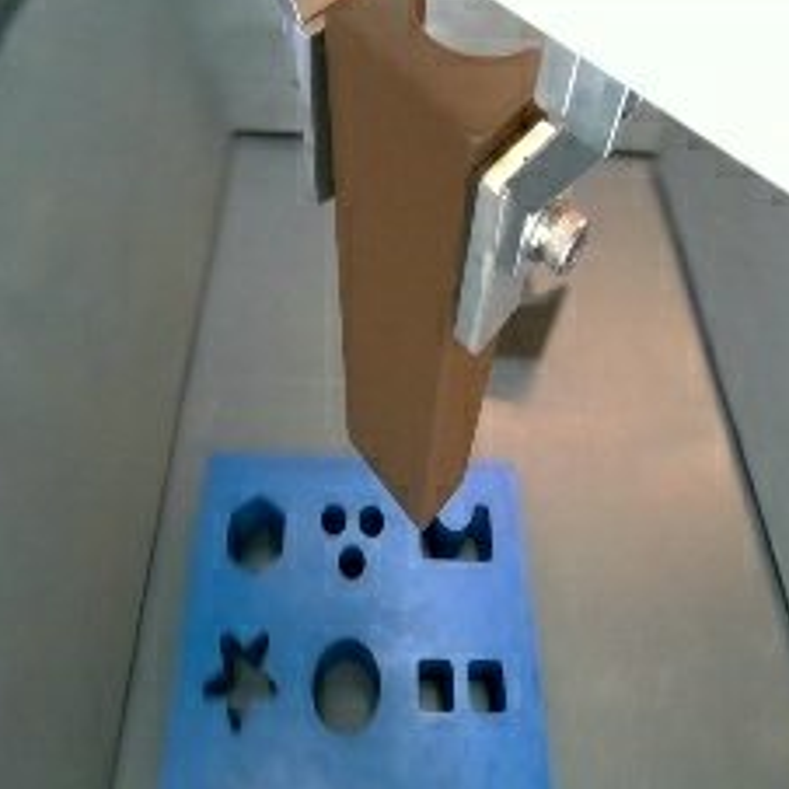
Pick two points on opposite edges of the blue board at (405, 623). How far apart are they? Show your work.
Real span ≈ 22.6 cm
Opposite edges: (186, 623), (532, 623)
Span in the image = 532 - 186 = 346 px
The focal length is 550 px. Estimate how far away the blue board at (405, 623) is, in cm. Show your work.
Distance from the camera = focal length × real span / span in the image = 550 × 22.6 / 346 = 35.9 cm
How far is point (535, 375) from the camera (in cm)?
50.6
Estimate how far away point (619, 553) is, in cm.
43.4
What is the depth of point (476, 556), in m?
0.419
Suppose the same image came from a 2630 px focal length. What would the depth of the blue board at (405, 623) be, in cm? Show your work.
Distance from the camera = focal length × real span / span in the image = 2630 × 22.6 / 346 = 171.8 cm
